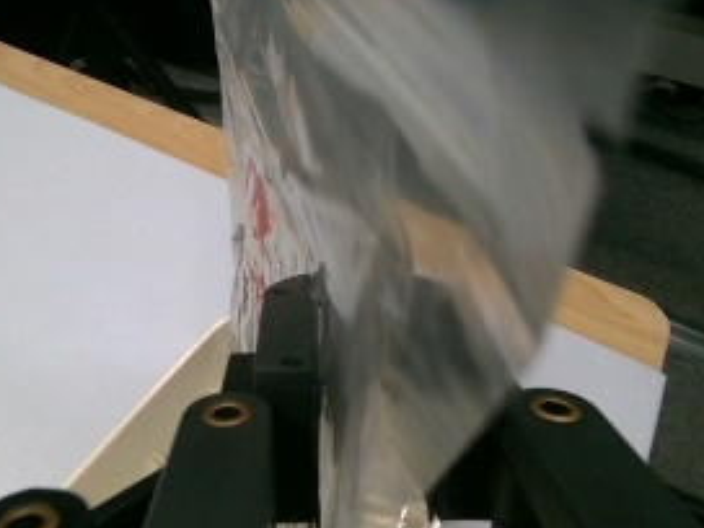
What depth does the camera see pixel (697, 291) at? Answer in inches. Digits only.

54.3

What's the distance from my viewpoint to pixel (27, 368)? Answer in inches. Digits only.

12.8

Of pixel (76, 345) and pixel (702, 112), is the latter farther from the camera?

yes

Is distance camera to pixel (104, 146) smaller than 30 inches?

yes

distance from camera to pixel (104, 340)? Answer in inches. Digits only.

13.6

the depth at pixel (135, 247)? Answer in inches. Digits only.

15.7

